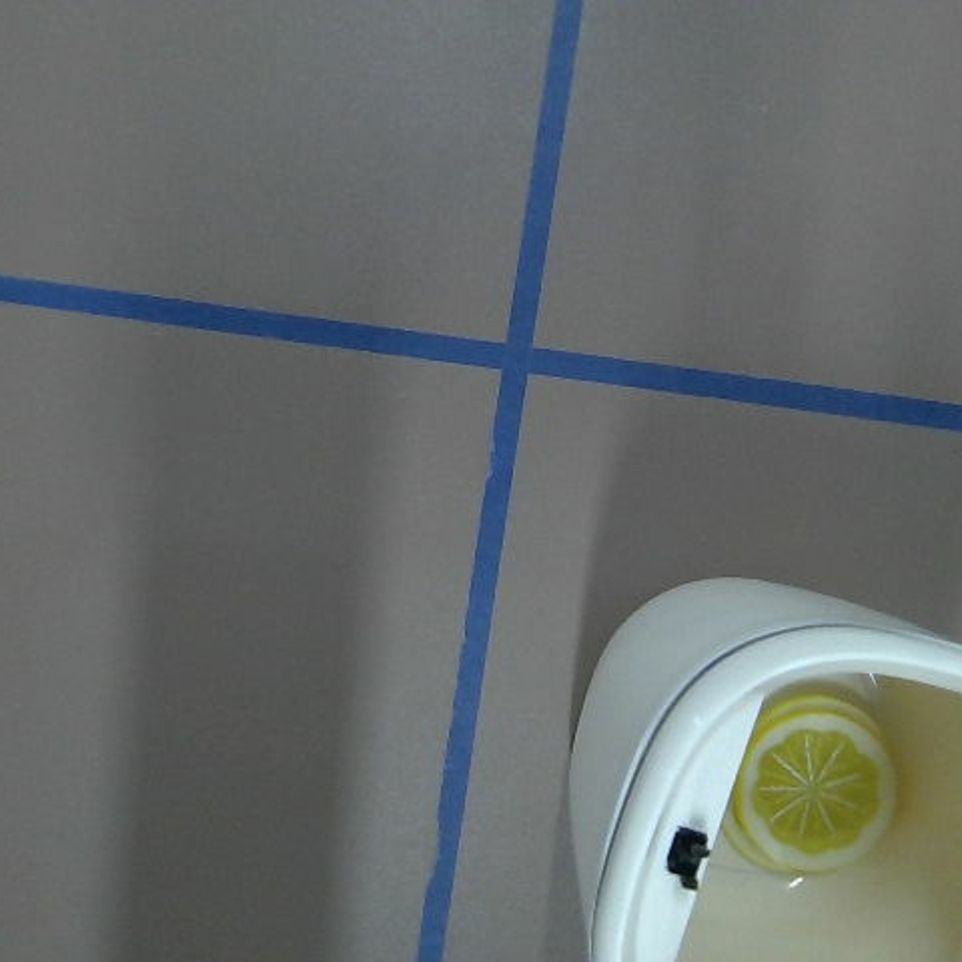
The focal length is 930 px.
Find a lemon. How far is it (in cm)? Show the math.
Pixel: (820, 776)
Edge pixels: (791, 876), (845, 700)
Size in the image = sqrt((845 - 791)**2 + (876 - 700)**2) = 184 px
Actual size ~ 6.8 cm
Distance from the camera = focal length * actual size / size in the image = 930 * 6.8 / 184 = 34.4 cm
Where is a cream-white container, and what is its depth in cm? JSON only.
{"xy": [694, 664], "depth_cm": 23.6}
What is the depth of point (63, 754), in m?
0.364
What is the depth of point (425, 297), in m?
0.353
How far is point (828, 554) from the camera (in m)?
0.353
